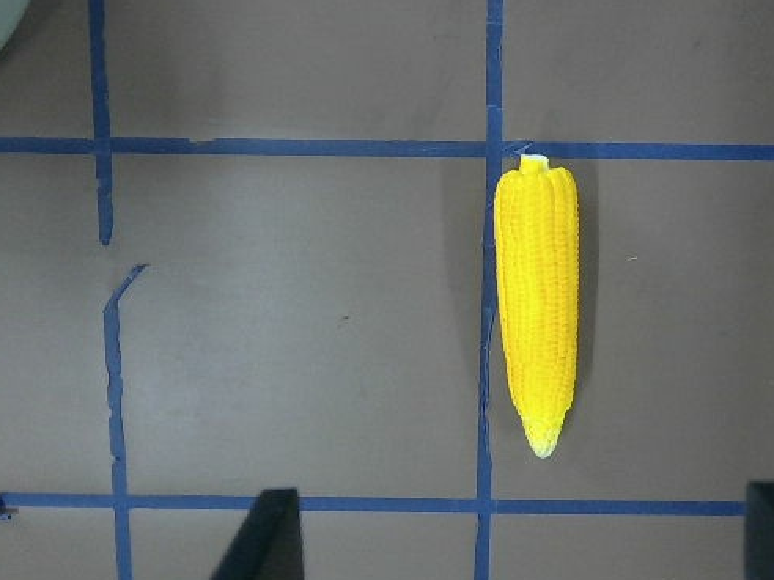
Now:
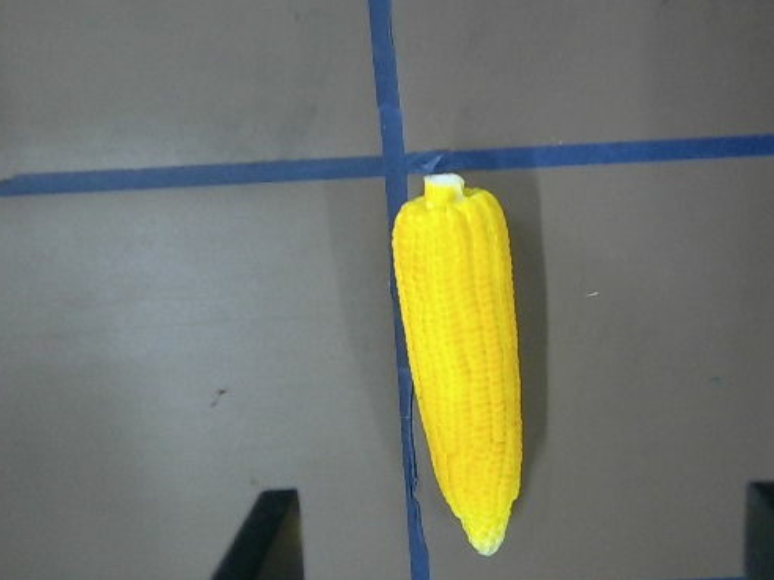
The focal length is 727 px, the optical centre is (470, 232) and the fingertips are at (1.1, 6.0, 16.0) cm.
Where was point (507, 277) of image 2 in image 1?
[576, 230]
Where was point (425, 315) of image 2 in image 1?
[516, 251]
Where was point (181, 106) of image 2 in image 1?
[344, 96]
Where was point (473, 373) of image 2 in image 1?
[548, 298]
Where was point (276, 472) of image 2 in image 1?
[379, 385]
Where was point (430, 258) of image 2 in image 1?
[524, 208]
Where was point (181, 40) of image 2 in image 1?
[349, 49]
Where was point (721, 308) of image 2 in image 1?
[729, 276]
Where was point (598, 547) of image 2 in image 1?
[627, 466]
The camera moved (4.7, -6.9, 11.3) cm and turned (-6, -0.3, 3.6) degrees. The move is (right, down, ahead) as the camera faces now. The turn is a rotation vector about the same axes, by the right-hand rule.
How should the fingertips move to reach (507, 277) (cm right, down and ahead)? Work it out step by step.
Match in image 1: (576, 230)
Lens distortion: small
Without the rotation = (576, 230) rotated by (6, 0.3, -3.6) degrees = (578, 147)
Shift in y = 147 - 277 = -130 px
Pixels from centre = 147 - 232 = -85 px
Depth = (focal length * move down - pixels from centre * move ahead) / shift = (727 * (-6.9) - (-85) * 11.3) / (-130) = (-5016.3 - (-960.5)) / (-130) = -4055.8 / (-130) = 31.2 cm
Right of the camera = (x - centre x) * depth / focal length = (507 - 470) * 31.2 / 727 = 1.6 cm
Down from the camera = (y - centre y) * depth / focal length = (277 - 232) * 31.2 / 727 = 1.9 cm
Offset = (right, down, depth) - fingertips = (1.6, 1.9, 31.2) - (1.1, 6.0, 16.0) = (0.5, -4.1, 15.2) cm
If I closed now, would that point be between the fingertips? no
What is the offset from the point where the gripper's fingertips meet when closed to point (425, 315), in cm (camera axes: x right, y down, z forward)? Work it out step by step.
Match in image 1: (516, 251)
Lens distortion: small
Without the rotation = (516, 251) rotated by (6, 0.3, -3.6) degrees = (519, 172)
Shift in y = 172 - 315 = -143 px
Pixels from centre = 172 - 232 = -60 px
Depth = (focal length * move down - pixels from centre * move ahead) / shift = (727 * (-6.9) - (-60) * 11.3) / (-143) = (-5016.3 - (-678)) / (-143) = -4338.3 / (-143) = 30.3 cm
Right of the camera = (x - centre x) * depth / focal length = (425 - 470) * 30.3 / 727 = -1.9 cm
Down from the camera = (y - centre y) * depth / focal length = (315 - 232) * 30.3 / 727 = 3.5 cm
Offset = (right, down, depth) - fingertips = (-1.9, 3.5, 30.3) - (1.1, 6.0, 16.0) = (-3.0, -2.5, 14.3) cm
If I closed now, would that point be between the fingertips? no
